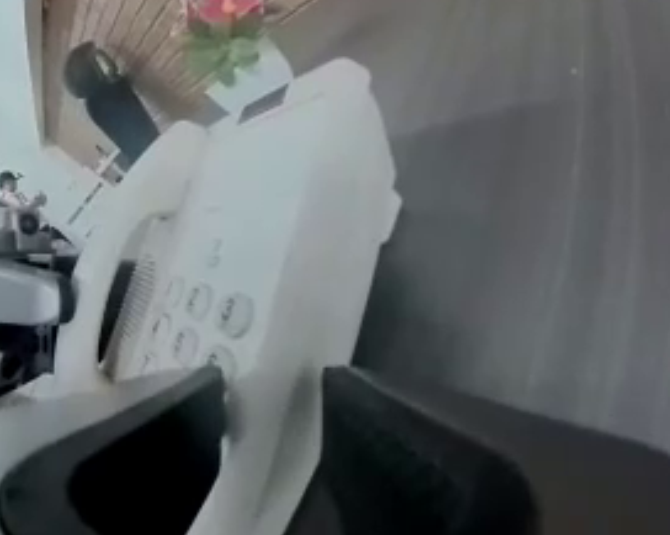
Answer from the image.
**What distance separates point (x=543, y=361) from the camera, in mm? Digits only.**
108

**Estimate the distance between the camera and point (x=548, y=99). Give it in mm. Digits only.**
151

**Say the depth of point (x=294, y=28). Give it in mm. Digits only.**
585

**Please report the distance between the lens and point (x=18, y=60). Give it in mm. Digits only.**
1273

